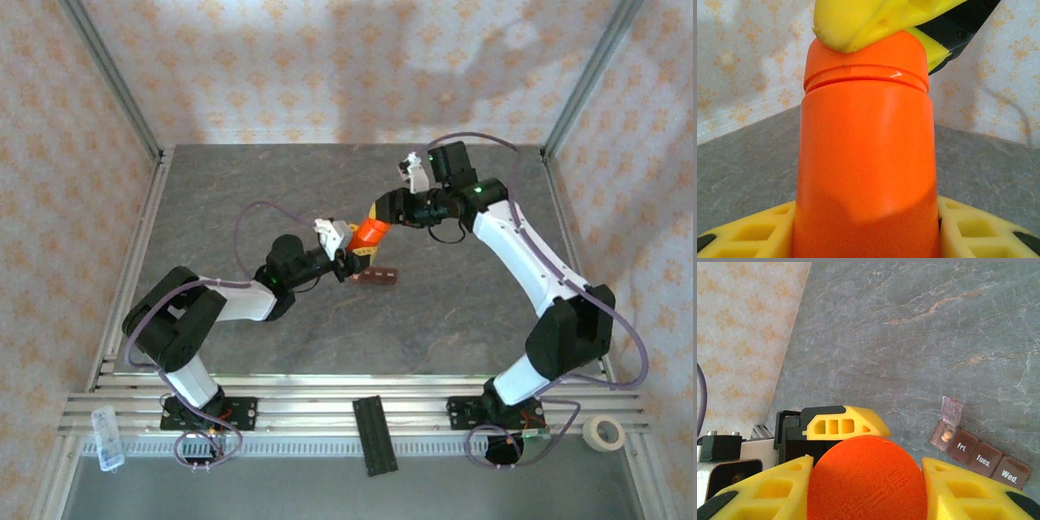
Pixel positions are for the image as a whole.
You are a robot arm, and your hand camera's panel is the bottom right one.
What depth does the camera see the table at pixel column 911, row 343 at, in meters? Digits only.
0.361
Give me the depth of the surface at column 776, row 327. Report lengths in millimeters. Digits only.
688
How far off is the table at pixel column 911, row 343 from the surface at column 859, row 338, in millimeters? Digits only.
131
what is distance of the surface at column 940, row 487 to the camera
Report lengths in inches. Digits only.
2.7
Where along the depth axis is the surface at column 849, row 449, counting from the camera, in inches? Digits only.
3.6
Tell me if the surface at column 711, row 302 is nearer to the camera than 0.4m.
No.
